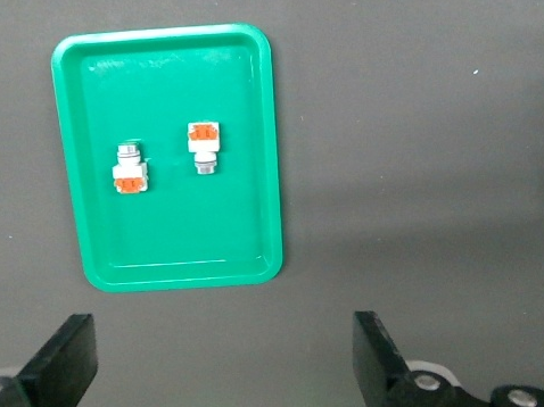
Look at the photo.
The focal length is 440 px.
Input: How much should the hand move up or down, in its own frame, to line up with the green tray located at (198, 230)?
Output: Down: 5.0 centimeters
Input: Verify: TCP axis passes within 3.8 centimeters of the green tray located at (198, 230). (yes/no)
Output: No
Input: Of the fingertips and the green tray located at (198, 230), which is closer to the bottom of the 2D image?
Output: The fingertips
